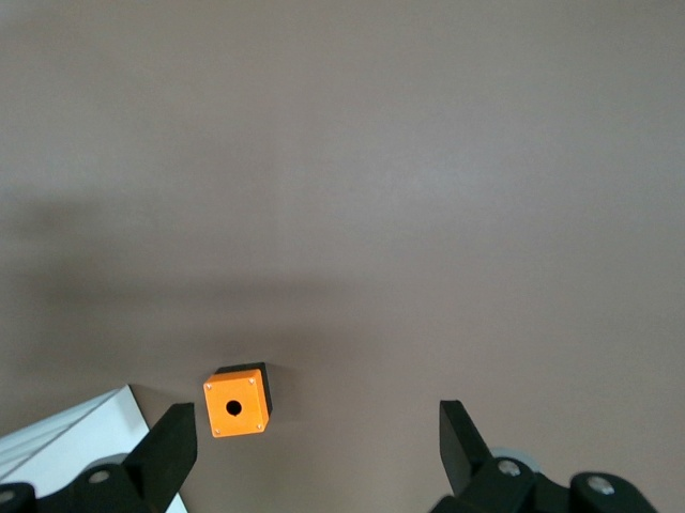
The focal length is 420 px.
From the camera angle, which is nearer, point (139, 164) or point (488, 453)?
point (488, 453)

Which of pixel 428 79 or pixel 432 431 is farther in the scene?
pixel 432 431

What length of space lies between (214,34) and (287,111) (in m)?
0.147

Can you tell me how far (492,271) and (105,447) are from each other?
1.875 ft

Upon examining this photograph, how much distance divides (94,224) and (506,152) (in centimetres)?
60.5

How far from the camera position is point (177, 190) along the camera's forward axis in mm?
597

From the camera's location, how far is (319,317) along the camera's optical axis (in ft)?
2.001

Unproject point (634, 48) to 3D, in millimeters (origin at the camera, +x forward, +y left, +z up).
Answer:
(559, -394, 286)

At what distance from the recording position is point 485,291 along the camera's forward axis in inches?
23.57

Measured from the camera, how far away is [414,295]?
60.2cm

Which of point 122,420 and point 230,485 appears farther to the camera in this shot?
point 230,485

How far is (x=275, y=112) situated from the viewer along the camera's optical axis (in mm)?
582

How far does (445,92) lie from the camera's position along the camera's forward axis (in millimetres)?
572

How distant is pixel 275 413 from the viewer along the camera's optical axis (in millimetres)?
626

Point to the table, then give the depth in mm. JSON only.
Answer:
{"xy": [318, 438], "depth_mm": 629}

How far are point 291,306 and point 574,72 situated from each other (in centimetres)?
51.4

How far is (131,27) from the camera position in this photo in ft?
1.890

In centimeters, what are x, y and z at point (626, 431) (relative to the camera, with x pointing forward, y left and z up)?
(61.3, -42.1, -25.9)
